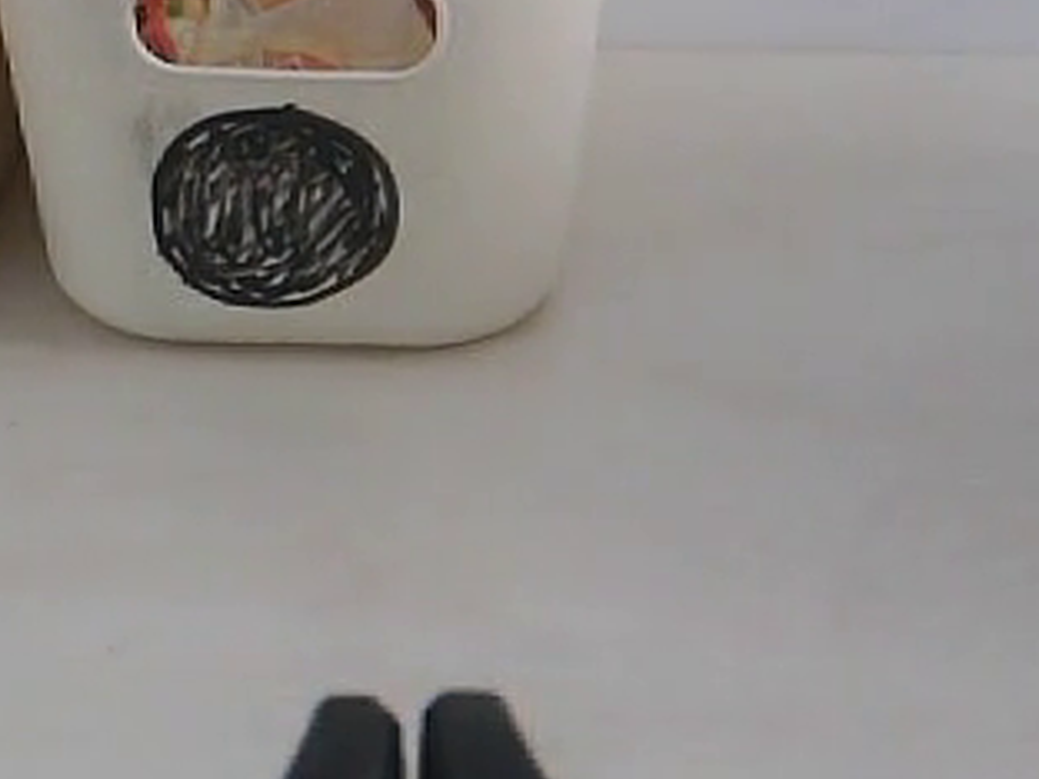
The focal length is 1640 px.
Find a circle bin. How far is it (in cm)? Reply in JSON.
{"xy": [411, 214], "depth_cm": 46.0}
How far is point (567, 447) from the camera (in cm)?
45.2
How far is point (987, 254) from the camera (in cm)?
54.6
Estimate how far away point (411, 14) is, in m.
0.440
